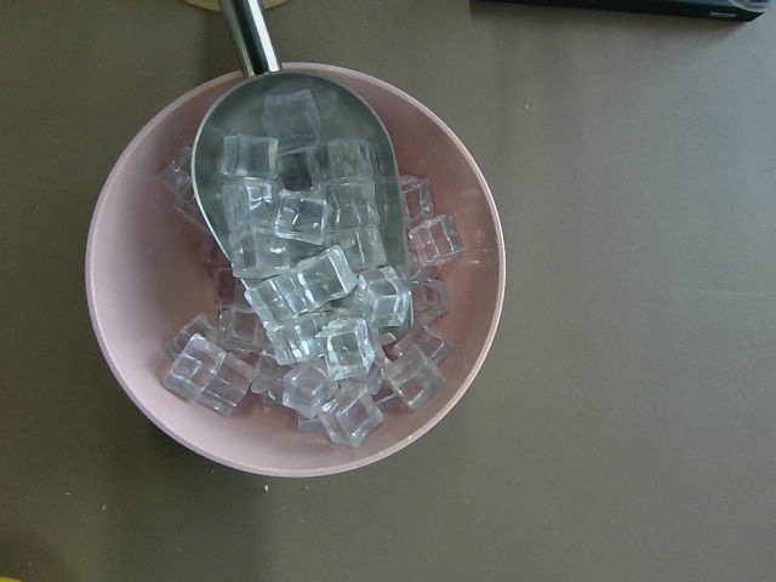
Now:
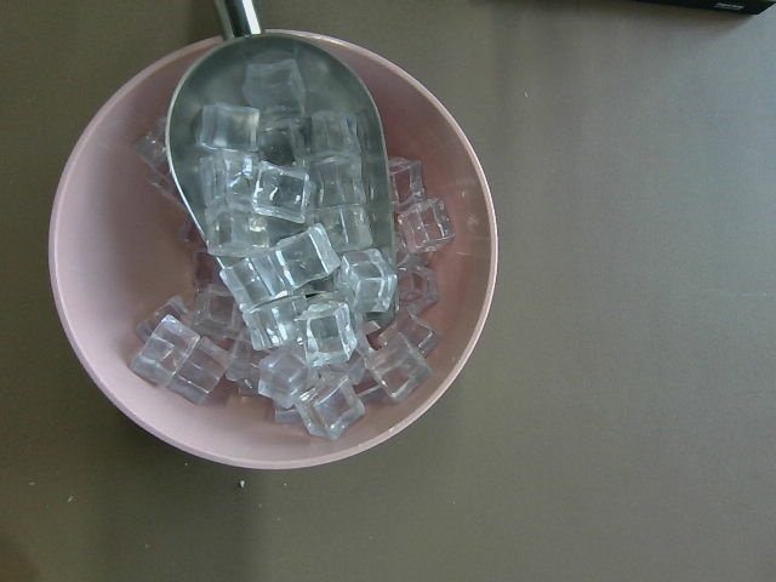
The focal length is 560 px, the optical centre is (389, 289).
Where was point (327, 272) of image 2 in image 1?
[346, 291]
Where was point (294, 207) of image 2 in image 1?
[313, 232]
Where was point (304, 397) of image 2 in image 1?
[326, 407]
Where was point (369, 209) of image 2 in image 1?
[382, 228]
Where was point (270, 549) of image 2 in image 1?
[296, 550]
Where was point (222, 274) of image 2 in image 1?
[247, 295]
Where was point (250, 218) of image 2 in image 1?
[271, 241]
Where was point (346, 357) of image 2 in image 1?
[365, 369]
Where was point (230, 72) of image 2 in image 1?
[249, 104]
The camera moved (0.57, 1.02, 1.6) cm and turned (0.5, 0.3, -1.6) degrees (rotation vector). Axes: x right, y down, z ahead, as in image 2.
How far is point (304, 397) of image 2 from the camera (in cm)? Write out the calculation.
Match in image 1: (326, 407)
Lens distortion: small
Corrected for the turn = (326, 407) rotated by (-0.5, -0.3, 1.6) degrees = (320, 410)
Parallax in x = 320 − 304 = 16 px
Pixels from centre = 320 − 389 = -69 px
Depth = (focal length × move right − pixels from centre × move ahead) / parallax = (560 × 0.57 − (-69) × 1.6) / 16 = (319.2 − (-110.4)) / 16 = 429.6 / 16 = 26.9 cm
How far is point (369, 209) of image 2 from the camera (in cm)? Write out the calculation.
Match in image 1: (382, 228)
Lens distortion: small
Corrected for the turn = (382, 228) rotated by (-0.5, -0.3, 1.6) degrees = (381, 233)
Parallax in y = 233 − 209 = 24 px
Pixels from centre = 233 − 289 = -56 px
Depth = (focal length × move down − pixels from centre × move ahead) / parallax = (560 × 1.02 − (-56) × 1.6) / 24 = (571.2 − (-89.6)) / 24 = 660.8 / 24 = 27.5 cm
